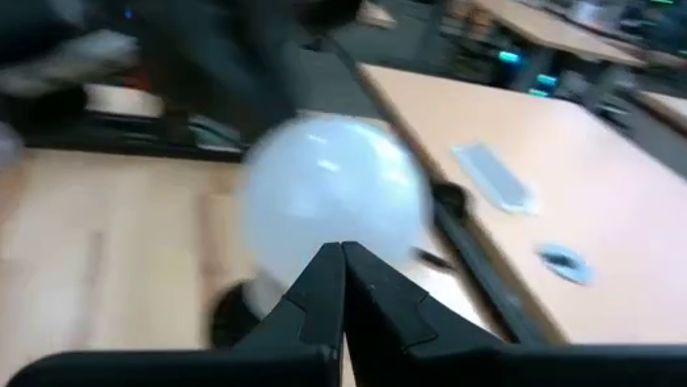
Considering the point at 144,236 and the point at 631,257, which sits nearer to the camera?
the point at 144,236

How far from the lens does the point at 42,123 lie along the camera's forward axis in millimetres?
163

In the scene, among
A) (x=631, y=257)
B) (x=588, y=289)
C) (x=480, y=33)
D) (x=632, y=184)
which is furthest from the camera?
(x=480, y=33)

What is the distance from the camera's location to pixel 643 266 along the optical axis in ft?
2.243

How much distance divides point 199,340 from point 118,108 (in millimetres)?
379

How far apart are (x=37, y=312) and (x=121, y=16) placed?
0.300 m

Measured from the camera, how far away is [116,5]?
0.507ft

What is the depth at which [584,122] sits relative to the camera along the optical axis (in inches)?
45.91

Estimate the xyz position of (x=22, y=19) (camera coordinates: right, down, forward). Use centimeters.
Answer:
(-10.9, -5.9, 13.5)

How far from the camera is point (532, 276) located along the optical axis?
57.7cm

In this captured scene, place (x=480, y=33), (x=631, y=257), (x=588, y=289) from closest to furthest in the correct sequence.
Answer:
(x=588, y=289), (x=631, y=257), (x=480, y=33)

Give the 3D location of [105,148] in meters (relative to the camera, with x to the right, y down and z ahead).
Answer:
(-0.297, -0.056, 0.510)

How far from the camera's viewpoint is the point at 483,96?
3.577 feet

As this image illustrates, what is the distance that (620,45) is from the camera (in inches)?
107.07

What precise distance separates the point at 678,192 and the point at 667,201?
8.7 centimetres

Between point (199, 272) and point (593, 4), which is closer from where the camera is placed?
point (199, 272)

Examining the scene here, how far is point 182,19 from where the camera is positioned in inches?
5.78

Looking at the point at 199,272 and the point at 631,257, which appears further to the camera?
the point at 631,257

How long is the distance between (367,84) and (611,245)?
22.31 inches

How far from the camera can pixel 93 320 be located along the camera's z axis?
0.347 meters

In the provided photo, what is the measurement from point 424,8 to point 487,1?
5.551 ft

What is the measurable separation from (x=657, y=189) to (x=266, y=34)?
1053 mm

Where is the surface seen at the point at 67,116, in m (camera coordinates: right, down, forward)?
(-0.115, -0.032, 0.169)
